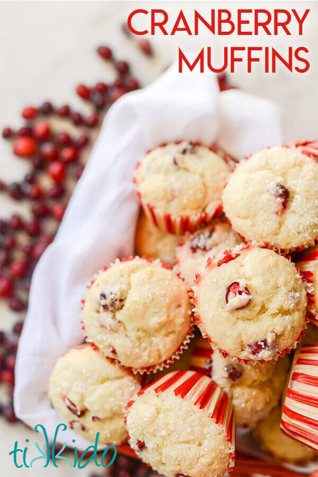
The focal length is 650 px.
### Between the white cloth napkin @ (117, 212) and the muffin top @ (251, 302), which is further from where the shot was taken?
The white cloth napkin is deeper.

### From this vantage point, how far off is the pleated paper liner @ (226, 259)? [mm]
Its depth is about 370 millimeters.

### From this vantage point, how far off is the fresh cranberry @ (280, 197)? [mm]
It's about 372 millimeters away.

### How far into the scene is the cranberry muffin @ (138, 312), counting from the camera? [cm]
Somewhere near 38.5 centimeters.

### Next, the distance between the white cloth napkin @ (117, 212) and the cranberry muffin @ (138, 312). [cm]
Straight line: 10.2 centimeters.

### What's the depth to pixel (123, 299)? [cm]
Roughly 38.9 centimeters.

